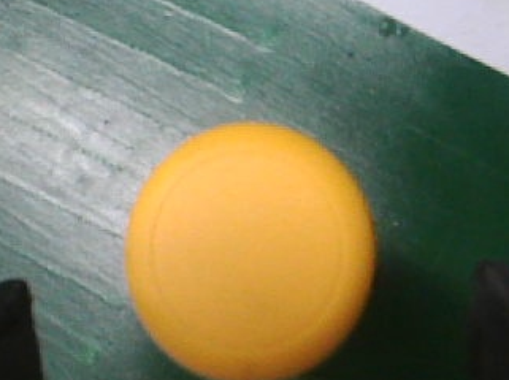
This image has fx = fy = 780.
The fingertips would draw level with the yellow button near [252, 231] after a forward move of 6 mm.
